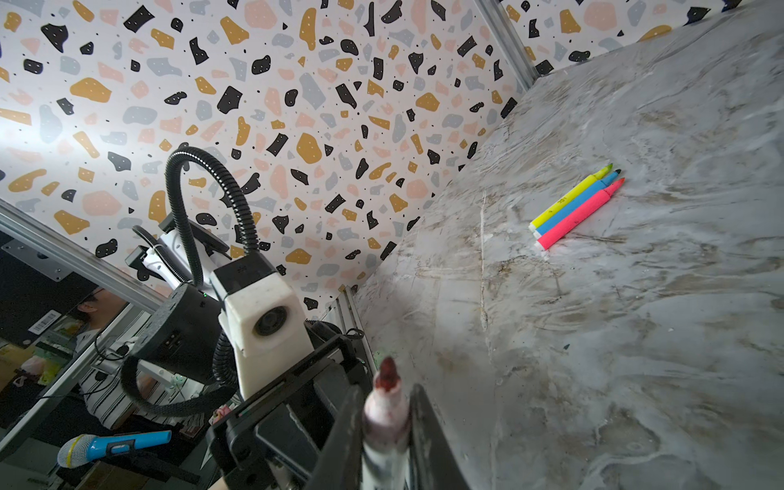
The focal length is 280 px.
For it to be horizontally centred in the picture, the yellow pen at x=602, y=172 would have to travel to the left.
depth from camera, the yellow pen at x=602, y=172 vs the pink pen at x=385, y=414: farther
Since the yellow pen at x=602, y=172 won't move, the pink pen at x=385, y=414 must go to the right in the image to meet it.
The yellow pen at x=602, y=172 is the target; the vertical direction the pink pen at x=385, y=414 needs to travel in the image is up.
